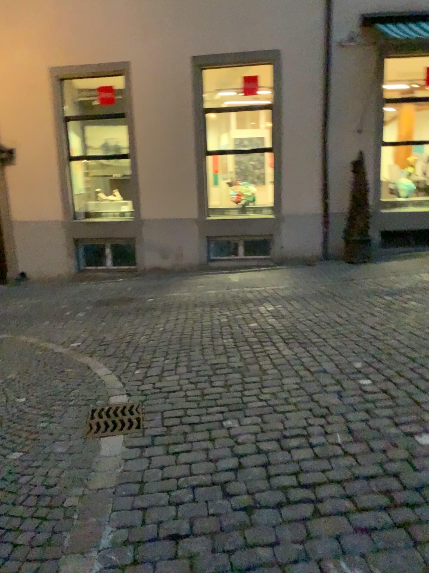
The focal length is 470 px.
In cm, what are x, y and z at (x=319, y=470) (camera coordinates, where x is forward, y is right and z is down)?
(250, 56, 100)

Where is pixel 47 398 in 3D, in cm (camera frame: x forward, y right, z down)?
(374, -132, 93)

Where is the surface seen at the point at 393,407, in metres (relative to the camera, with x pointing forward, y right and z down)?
(3.17, 1.20, 0.85)

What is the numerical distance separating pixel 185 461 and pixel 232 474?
314mm

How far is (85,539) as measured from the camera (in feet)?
6.91

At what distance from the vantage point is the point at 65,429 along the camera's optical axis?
3.18 m

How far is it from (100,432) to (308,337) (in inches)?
99.6

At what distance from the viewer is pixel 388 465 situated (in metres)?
2.49

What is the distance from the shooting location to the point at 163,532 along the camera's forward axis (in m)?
2.12

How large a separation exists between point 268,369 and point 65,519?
7.51 ft

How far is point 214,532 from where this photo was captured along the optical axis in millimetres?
2094

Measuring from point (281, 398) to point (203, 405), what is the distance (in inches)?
22.9

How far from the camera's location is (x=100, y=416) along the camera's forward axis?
337 cm

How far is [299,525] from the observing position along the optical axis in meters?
2.09

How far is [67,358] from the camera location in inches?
188

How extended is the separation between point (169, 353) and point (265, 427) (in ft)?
6.35

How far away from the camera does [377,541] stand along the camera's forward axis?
1.96 meters
